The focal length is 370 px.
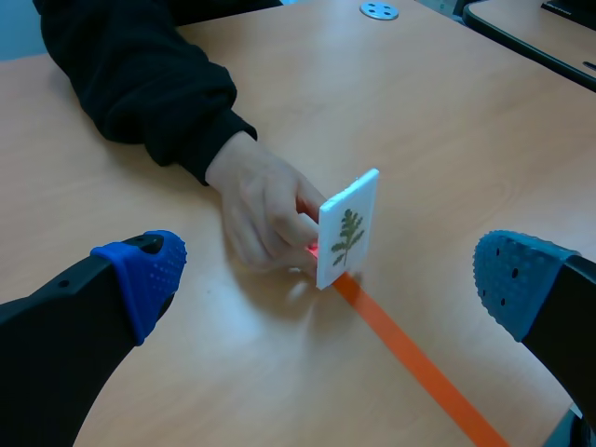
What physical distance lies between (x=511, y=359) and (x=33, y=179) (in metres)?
0.45

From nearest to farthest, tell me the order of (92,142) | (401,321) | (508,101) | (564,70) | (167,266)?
1. (167,266)
2. (401,321)
3. (92,142)
4. (508,101)
5. (564,70)

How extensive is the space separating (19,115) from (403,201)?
1.381 feet

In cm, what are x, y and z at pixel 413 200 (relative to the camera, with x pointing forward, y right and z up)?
(37.8, 11.6, 3.1)

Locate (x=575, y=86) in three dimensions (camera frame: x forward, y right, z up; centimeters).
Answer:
(55.2, 41.7, 22.0)

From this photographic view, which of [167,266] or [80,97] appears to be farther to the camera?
[80,97]

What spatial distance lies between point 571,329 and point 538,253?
0.057ft

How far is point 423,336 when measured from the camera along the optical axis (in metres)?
0.29

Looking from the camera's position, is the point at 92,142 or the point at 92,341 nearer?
the point at 92,341

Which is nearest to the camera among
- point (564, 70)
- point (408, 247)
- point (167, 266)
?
point (167, 266)

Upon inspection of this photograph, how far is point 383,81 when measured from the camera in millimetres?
495

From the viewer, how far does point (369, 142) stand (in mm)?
421

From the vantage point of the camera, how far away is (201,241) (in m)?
0.32

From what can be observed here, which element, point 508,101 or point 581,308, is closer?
point 581,308

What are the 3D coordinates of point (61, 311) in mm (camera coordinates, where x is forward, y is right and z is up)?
(70, -46, -16)

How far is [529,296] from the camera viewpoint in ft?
0.29

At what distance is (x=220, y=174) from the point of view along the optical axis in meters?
0.33

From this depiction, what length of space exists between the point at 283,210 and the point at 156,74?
191 millimetres

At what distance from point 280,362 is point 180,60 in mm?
297

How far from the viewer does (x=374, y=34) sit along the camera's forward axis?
0.57m

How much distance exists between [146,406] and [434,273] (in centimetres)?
25.3

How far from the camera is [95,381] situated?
0.262ft

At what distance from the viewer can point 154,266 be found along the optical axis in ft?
0.31
